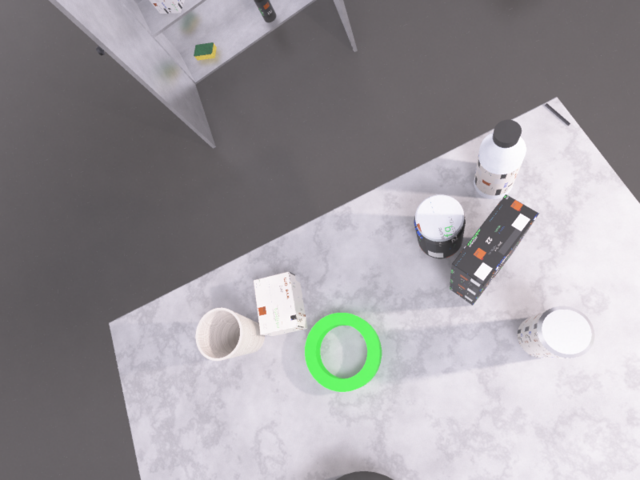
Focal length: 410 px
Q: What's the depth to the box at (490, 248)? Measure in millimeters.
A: 426 mm.
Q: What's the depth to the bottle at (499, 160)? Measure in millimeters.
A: 506 mm.
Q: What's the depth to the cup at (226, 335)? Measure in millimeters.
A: 637 mm.
